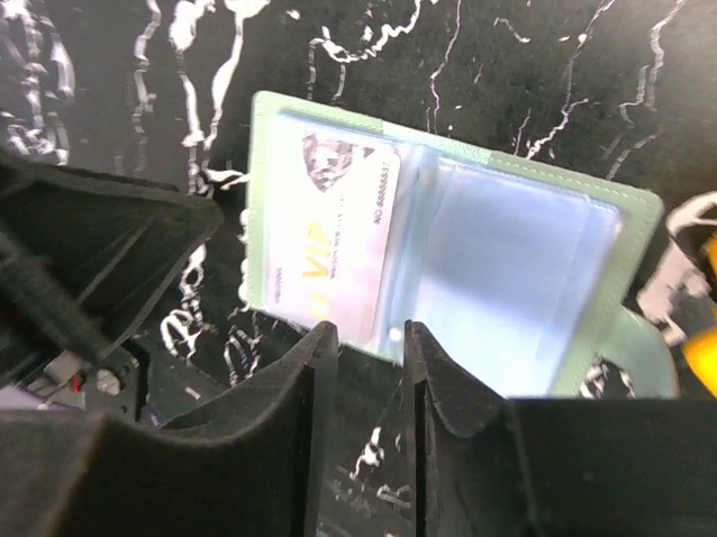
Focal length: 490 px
Is the gripper aligned with the whitish VIP card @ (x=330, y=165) to within 3 centimetres?
(1) No
(2) Yes
2

Looking at the picture, are the fingertips to the right or to the left of the card holder @ (x=410, y=227)?
(1) right
(2) left
2

Suppose the gripper extends 20 centimetres forward. Do the fingertips end up short of the point level with the whitish VIP card?
(1) No
(2) Yes
1

